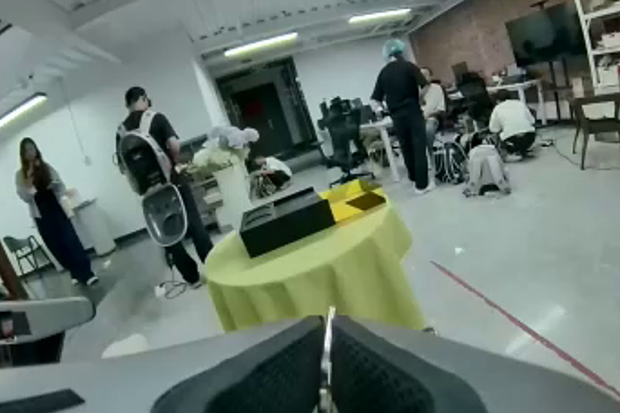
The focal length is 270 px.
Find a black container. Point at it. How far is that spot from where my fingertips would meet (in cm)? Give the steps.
Where the fingertips would meet: at (311, 309), depth ≈ 10.7 cm
Black container: at (287, 225), depth ≈ 72.2 cm
Forward = object depth - fingertip depth = 72.2 - 10.7 = 61.5 cm
Right of the fingertips ≈ -10.3 cm
Down from the fingertips ≈ 6.7 cm
Straight-line distance = √(forward² + right² + down²) = √(61.5² + (-10.3)² + 6.7²) = 62.7 cm
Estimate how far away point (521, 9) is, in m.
3.37
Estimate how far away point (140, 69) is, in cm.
321.4
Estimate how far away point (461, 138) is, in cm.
293.1
